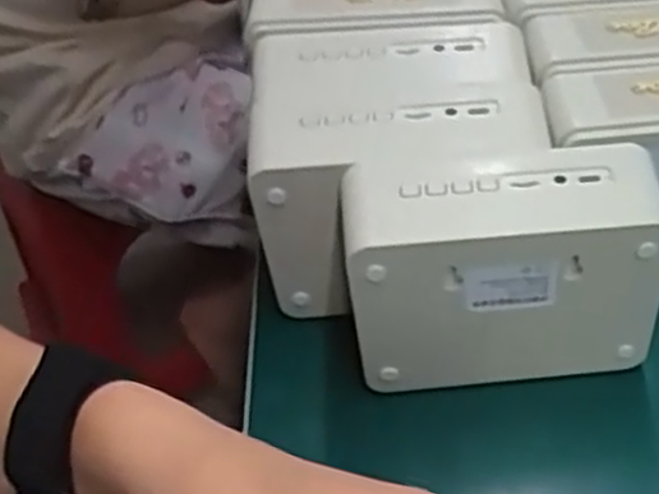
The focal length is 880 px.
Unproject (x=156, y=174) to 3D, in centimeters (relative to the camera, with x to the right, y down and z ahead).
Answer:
(-15.9, -6.7, 91.0)

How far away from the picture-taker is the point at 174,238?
101.8 centimetres

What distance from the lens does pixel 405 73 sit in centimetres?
44.4

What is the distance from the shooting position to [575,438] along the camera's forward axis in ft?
1.33

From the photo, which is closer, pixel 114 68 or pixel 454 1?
pixel 454 1

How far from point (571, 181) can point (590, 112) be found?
51 mm

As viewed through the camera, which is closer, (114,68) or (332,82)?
(332,82)

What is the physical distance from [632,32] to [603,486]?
0.756 ft

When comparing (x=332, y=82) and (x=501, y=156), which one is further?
(x=332, y=82)

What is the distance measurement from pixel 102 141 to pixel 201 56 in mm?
141

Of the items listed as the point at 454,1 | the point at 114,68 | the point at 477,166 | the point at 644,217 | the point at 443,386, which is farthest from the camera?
the point at 114,68

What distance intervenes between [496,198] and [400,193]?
0.04 meters

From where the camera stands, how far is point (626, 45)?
0.44m

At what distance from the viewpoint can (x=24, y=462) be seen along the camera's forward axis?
28.4cm

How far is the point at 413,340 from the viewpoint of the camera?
40.2 centimetres

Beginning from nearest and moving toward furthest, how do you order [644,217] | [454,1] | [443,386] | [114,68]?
[644,217] < [443,386] < [454,1] < [114,68]

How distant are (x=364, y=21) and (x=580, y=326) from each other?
7.73 inches

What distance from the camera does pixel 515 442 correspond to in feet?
1.35

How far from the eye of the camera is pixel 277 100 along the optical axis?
43.2 cm

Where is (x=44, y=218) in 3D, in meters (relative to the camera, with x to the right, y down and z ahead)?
(-0.297, -0.026, 1.034)

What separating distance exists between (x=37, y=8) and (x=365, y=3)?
0.48 metres

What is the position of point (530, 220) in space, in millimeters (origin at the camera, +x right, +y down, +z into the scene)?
(83, -11, 357)

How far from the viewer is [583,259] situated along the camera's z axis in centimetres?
36.5
